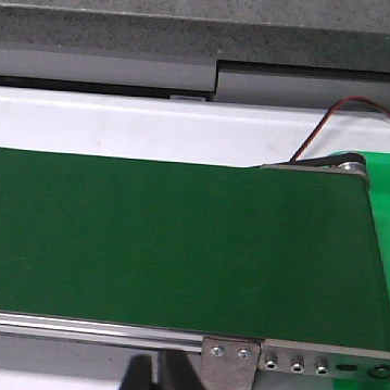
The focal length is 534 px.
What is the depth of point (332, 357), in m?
0.297
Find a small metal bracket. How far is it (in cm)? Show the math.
Pixel: (232, 368)
Edge pixels: (200, 364), (255, 370)
Size in the image = √((255 − 200)² + (370 − 364)²) = 55 px
Physical size ≈ 3.3 cm
Depth = focal length × physical size / size in the image = 534 × 3.3 / 55 = 32.0 cm
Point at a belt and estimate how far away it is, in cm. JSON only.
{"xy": [93, 245], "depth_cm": 34.8}
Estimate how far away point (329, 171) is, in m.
0.394
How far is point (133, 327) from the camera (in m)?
0.310
